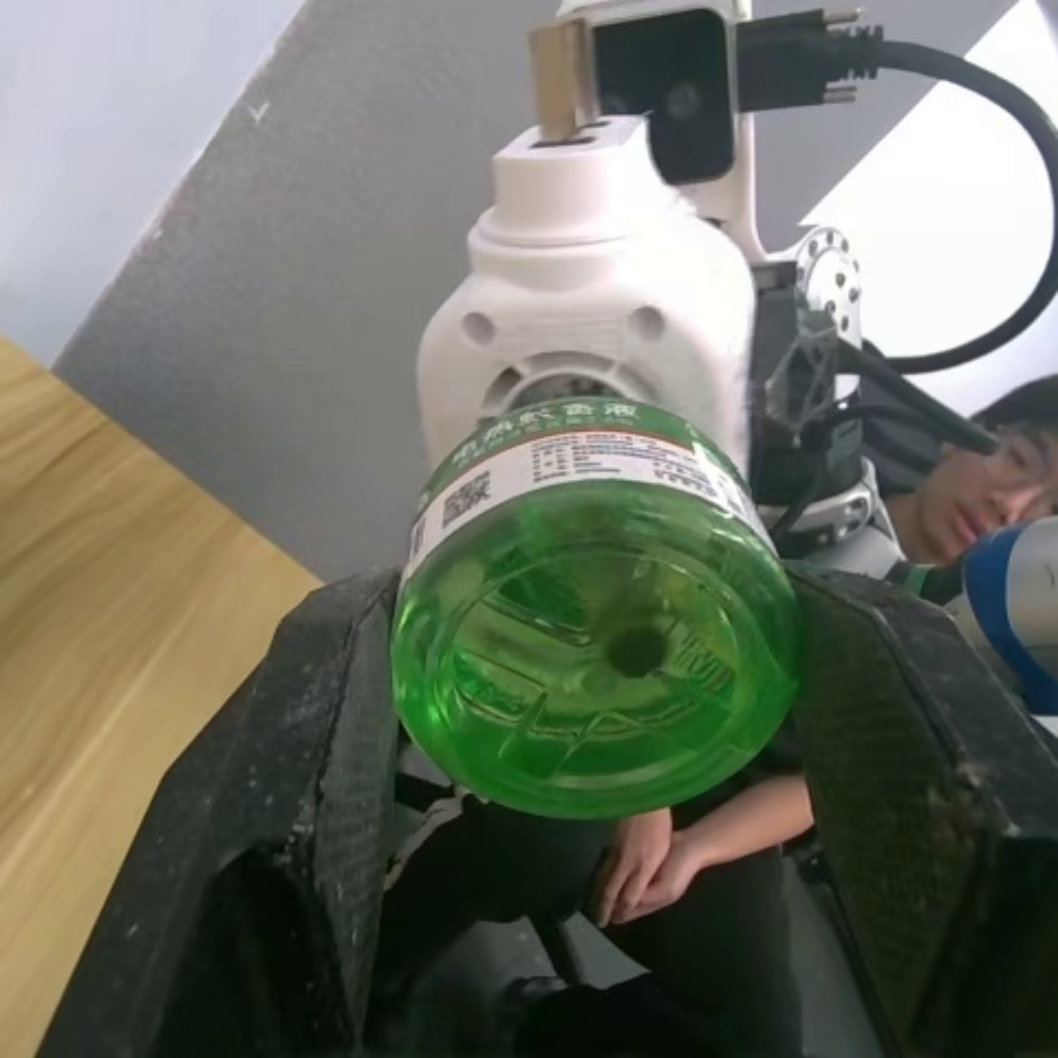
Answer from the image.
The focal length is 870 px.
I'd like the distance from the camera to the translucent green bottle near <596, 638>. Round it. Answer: 4 in
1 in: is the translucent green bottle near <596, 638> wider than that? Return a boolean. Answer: True
